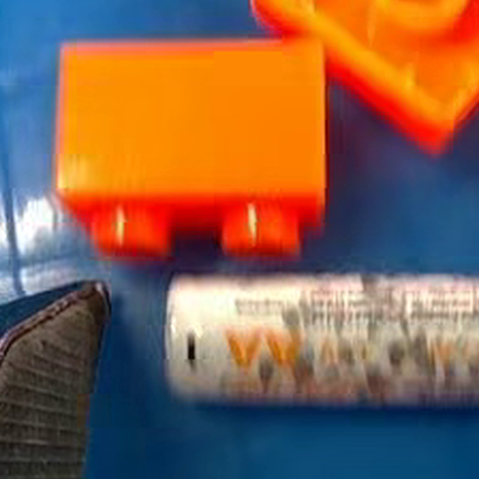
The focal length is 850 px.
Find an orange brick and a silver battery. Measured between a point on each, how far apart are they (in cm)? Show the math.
Orange brick: at (191, 140), depth ≈ 9.4 cm
Silver battery: at (381, 343), depth ≈ 9.5 cm
Difference across the image ≈ 3.1 cm
Depth difference = 9.5 - 9.4 = 0.1 cm
Total distance = √(difference across the image² + depth difference²) = √(3.1² + 0.1²) = 3.1 cm
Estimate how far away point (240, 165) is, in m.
0.093
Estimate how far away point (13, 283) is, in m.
0.108
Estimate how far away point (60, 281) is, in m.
0.108
